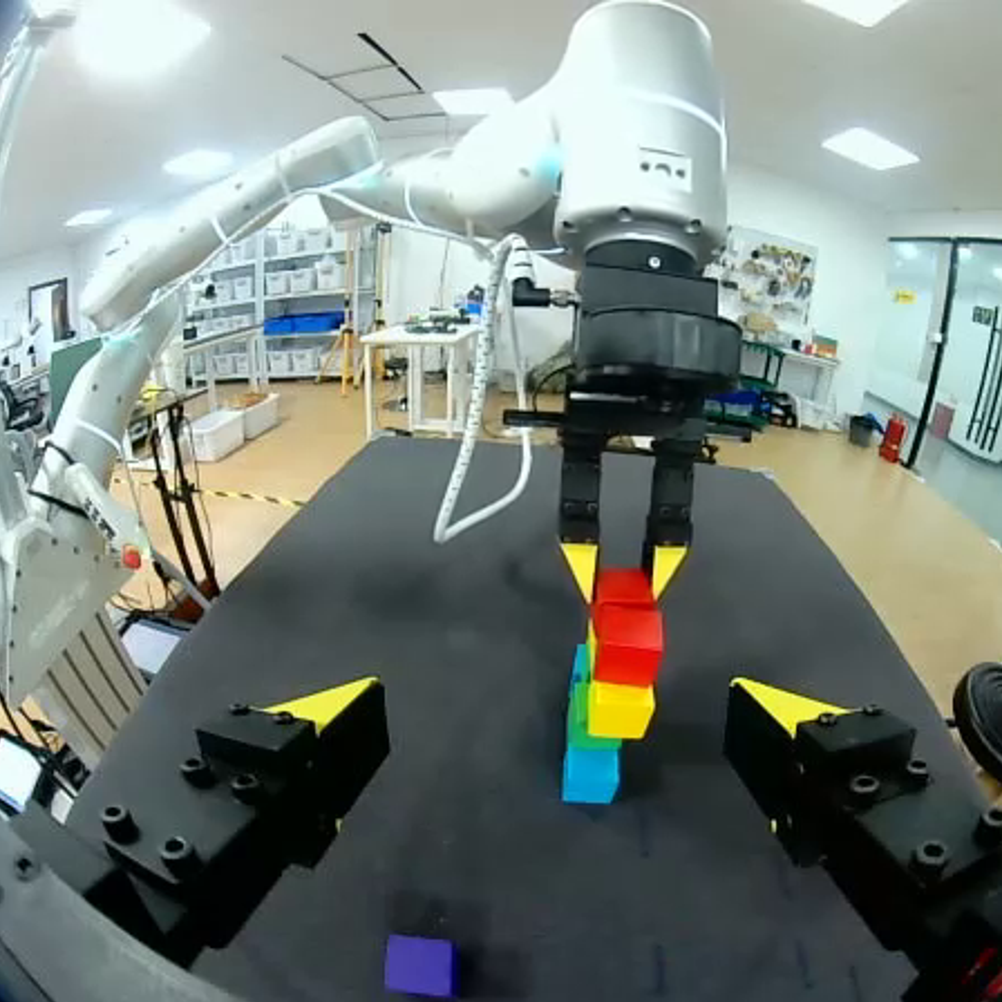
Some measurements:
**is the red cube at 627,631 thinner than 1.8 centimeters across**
No.

